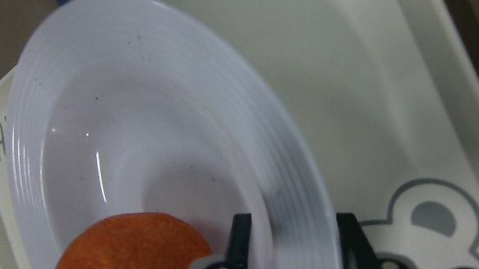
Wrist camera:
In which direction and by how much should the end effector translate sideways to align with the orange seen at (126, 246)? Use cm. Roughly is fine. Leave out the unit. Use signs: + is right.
-7
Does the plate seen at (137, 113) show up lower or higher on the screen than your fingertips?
higher
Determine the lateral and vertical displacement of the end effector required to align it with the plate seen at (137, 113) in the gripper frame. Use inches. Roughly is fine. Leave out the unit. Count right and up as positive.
-3, 2
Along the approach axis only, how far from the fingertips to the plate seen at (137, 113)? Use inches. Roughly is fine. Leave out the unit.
2
